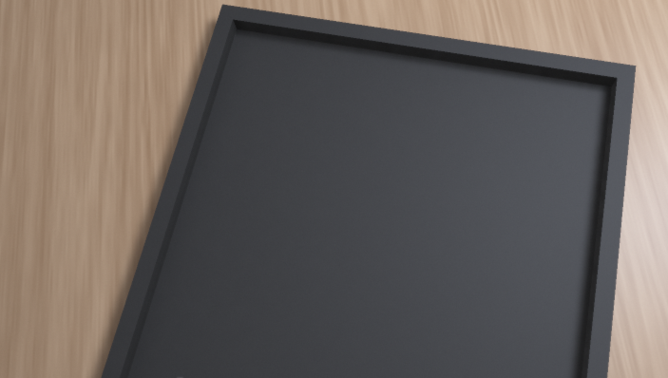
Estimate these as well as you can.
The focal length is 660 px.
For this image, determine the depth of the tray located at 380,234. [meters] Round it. 0.29 m
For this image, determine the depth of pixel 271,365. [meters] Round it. 0.28 m
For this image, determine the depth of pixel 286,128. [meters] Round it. 0.31 m
